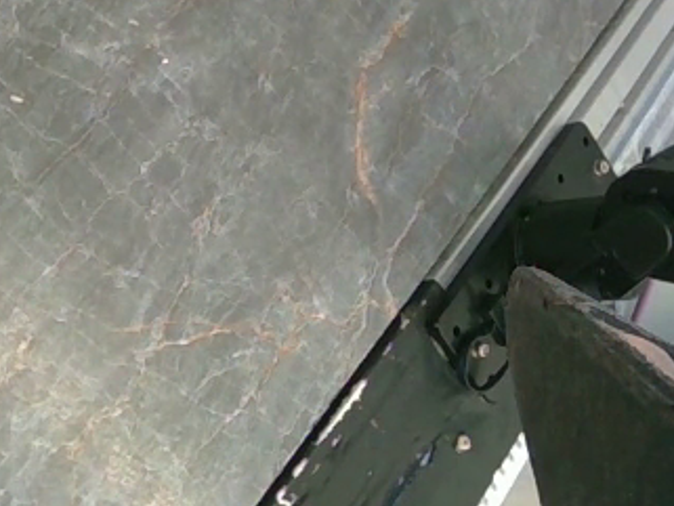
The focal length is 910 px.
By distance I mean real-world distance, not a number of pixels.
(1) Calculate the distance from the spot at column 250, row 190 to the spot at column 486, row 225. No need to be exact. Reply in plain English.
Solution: It's about 173 mm.
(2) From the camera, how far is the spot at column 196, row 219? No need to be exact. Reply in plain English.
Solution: Roughly 445 mm from the viewpoint.
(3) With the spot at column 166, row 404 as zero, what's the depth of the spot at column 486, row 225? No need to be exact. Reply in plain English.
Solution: The spot at column 486, row 225 is 143 mm farther back.
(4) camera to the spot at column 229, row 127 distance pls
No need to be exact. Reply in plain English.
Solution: Approximately 460 mm.
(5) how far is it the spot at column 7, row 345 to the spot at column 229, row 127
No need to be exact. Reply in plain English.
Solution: I'd say 156 mm.
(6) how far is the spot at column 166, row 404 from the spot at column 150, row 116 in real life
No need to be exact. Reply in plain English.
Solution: Roughly 137 mm.
